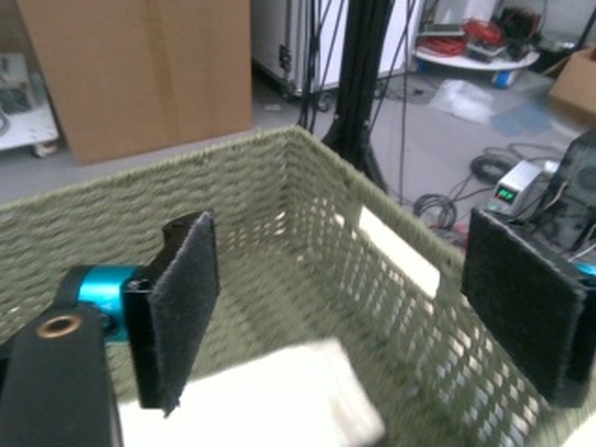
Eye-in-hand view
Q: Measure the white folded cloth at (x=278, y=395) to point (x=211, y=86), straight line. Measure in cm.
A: Close to 162.7 centimeters.
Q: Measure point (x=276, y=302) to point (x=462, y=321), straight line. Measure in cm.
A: Close to 15.2 centimeters.
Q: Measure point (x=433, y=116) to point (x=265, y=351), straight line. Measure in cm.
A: Close to 206.6 centimeters.
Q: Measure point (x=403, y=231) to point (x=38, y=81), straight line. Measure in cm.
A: Close to 202.4 centimeters.
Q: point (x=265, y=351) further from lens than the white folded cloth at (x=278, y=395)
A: Yes
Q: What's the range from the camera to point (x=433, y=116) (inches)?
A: 83.3 inches, roughly.
